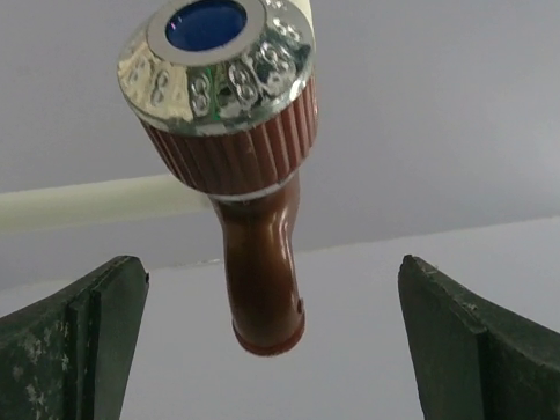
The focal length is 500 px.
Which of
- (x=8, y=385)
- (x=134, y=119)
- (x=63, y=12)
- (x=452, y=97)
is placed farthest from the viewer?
(x=452, y=97)

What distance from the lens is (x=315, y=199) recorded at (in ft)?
2.145

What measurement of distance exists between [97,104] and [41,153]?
0.089 m

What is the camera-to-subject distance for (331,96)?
22.34 inches

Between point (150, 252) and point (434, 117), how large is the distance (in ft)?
1.331

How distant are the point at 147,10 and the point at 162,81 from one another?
0.443 metres

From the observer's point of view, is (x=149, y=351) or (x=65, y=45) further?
(x=149, y=351)

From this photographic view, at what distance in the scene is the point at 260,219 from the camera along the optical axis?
0.386 feet

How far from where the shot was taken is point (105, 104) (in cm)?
53.4

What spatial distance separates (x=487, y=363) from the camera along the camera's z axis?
7.9 cm

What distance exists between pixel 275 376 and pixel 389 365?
0.128m

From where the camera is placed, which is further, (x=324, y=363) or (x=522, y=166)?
(x=522, y=166)

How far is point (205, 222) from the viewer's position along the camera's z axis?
66.0cm

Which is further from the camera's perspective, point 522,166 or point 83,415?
point 522,166

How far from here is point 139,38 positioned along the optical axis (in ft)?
0.306

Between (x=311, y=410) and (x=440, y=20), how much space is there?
1.428 feet

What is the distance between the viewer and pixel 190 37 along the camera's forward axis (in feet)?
0.302

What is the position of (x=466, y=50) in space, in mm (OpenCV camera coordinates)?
(210, -179, 553)

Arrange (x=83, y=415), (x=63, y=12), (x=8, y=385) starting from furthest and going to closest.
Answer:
(x=63, y=12) > (x=83, y=415) > (x=8, y=385)

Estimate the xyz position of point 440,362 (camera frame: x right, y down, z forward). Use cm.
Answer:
(3.3, 3.2, 10.4)

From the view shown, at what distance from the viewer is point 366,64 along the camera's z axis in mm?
549

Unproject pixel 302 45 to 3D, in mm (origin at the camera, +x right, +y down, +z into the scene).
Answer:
(4, -30, 92)

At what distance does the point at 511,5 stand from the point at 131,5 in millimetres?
396
